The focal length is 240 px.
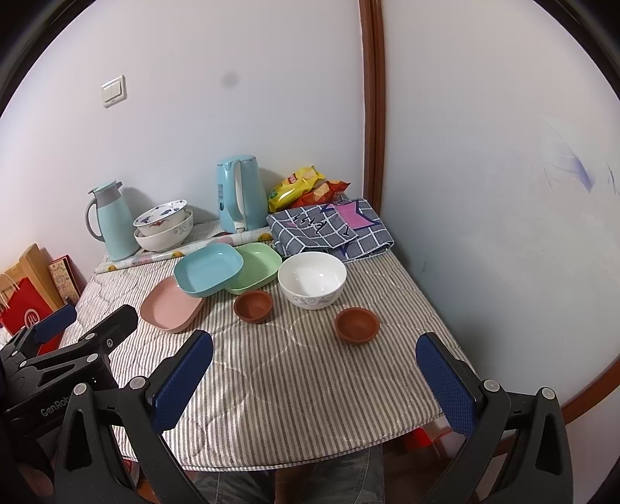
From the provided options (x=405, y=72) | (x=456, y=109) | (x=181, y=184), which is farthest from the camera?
(x=181, y=184)

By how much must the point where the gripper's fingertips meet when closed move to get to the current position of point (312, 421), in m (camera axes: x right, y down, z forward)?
(-0.003, 0.175, 0.142)

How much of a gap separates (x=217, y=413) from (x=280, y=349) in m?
0.144

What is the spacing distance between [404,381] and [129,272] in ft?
2.333

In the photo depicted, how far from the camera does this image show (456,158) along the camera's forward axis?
402mm

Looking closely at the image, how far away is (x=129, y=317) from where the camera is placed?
0.117 meters

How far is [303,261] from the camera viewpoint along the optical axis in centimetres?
46.6

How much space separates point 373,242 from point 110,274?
74.9cm

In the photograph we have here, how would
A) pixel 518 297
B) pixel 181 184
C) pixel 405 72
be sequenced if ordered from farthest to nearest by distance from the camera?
1. pixel 181 184
2. pixel 405 72
3. pixel 518 297

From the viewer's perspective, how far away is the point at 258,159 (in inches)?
26.43

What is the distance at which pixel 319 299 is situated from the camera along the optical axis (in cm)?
38.2

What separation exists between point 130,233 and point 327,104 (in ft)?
2.380

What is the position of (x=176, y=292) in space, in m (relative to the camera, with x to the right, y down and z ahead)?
(-0.299, 0.062, 0.453)

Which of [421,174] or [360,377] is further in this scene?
[421,174]

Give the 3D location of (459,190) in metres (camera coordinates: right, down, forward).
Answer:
(0.307, -0.157, 0.423)

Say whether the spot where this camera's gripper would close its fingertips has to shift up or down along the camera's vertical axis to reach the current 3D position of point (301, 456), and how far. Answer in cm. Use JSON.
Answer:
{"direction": "down", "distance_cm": 20.9}

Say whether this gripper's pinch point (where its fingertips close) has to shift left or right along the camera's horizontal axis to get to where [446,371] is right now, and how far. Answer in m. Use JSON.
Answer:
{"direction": "right", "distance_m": 0.051}

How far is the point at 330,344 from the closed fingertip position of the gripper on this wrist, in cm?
25.9

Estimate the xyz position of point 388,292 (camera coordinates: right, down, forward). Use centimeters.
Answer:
(14.9, 5.7, 46.1)

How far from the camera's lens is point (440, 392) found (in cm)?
7.9

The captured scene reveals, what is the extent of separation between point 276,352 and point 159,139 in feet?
2.248

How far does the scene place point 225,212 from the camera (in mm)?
594

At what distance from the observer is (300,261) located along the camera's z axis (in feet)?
1.523

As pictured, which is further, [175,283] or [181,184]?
[181,184]

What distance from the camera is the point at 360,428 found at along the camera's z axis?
0.260 m

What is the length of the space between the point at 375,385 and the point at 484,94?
1.751 ft

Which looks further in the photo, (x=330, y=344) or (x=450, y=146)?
(x=450, y=146)
